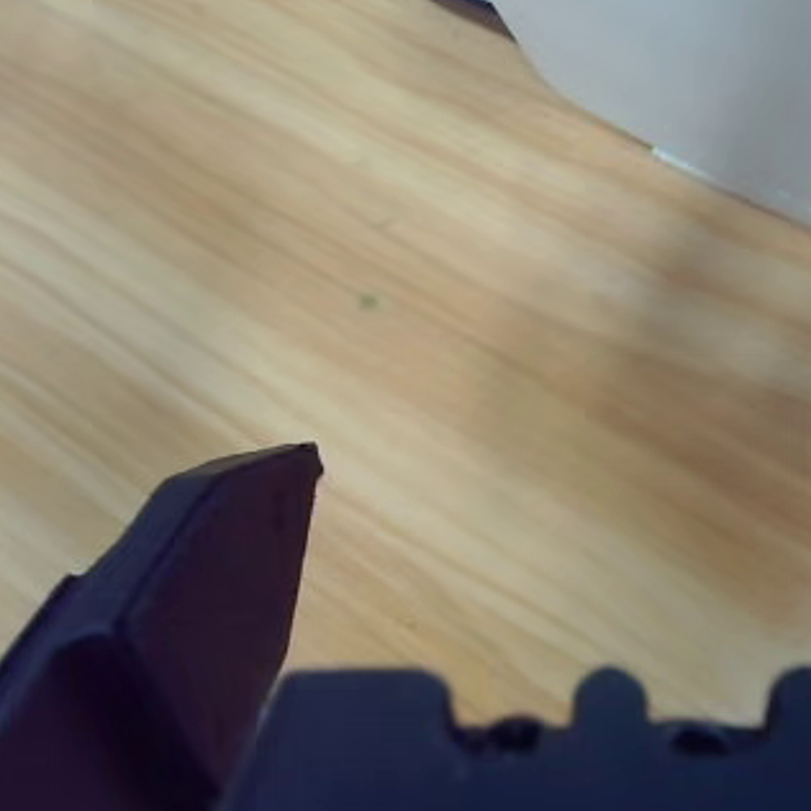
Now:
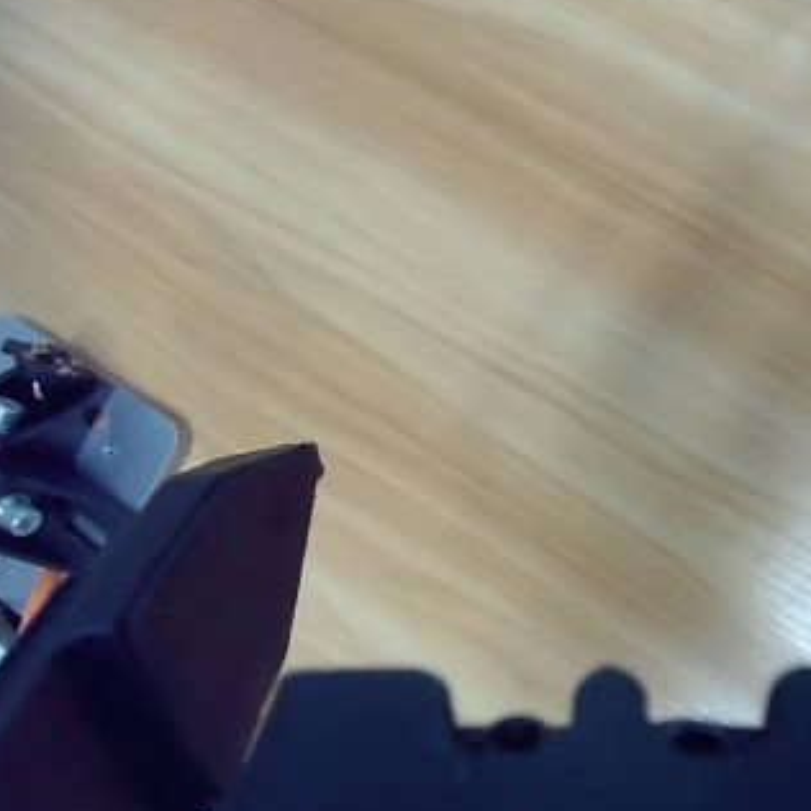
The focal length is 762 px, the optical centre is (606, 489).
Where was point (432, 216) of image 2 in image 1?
[679, 599]
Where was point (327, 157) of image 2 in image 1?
[557, 526]
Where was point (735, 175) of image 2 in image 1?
out of view
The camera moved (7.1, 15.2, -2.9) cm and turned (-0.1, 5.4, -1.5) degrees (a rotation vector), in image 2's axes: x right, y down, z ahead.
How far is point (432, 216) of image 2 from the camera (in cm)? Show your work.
In image 1: (679, 599)
Lens distortion: small
Corrected for the turn = (679, 599) rotated by (0.1, -5.4, 1.5) degrees = (604, 598)
Shift in y = 598 - 216 = 382 px
Pixels from centre = 598 - 489 = 109 px
Depth = (focal length * move down - pixels from centre * move ahead) / shift = (762 * 15.2 - 109 * (-2.9)) / 382 = (11582.4 - (-316.1)) / 382 = 11898.5 / 382 = 31.1 cm
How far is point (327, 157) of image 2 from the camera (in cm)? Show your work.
In image 1: (557, 526)
Lens distortion: small
Corrected for the turn = (557, 526) rotated by (0.1, -5.4, 1.5) degrees = (483, 523)
Shift in y = 523 - 157 = 366 px
Pixels from centre = 523 - 489 = 34 px
Depth = (focal length * move down - pixels from centre * move ahead) / shift = (762 * 15.2 - 34 * (-2.9)) / 366 = (11582.4 - (-98.6)) / 366 = 11681 / 366 = 31.9 cm
